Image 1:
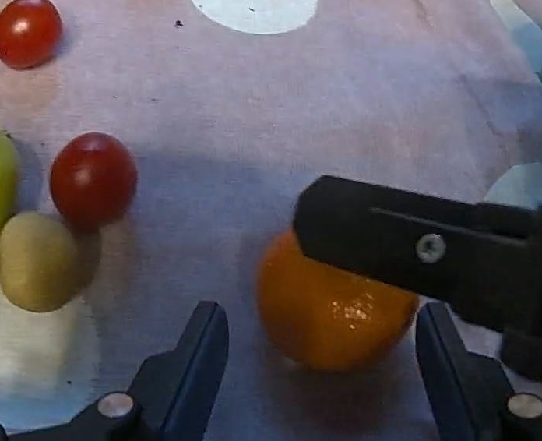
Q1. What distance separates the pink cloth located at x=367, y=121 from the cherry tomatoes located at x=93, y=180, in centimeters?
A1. 11.3

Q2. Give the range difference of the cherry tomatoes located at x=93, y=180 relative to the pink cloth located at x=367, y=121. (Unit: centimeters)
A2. -6.3

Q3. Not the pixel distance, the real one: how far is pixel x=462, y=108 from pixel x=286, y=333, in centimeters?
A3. 13.4

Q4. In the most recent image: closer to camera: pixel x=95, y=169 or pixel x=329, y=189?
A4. pixel x=329, y=189

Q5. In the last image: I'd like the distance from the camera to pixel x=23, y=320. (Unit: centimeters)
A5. 12.4

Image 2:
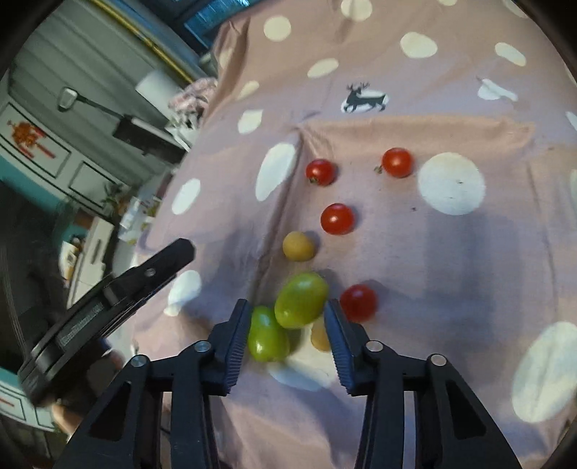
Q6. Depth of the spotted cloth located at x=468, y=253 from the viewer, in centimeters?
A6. 12.5

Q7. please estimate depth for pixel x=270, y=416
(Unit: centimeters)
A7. 12.0

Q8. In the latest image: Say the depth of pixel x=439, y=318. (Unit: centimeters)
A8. 12.1

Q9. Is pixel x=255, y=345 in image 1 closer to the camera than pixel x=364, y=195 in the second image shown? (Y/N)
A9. Y.

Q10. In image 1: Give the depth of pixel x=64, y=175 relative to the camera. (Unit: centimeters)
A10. 12.4

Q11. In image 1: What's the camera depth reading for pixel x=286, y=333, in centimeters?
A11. 11.7

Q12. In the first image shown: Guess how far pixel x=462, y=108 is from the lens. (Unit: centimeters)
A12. 19.2

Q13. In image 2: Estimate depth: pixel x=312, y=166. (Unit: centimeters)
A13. 20.3

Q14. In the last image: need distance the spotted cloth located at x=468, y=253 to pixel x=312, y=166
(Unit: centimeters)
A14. 15.8

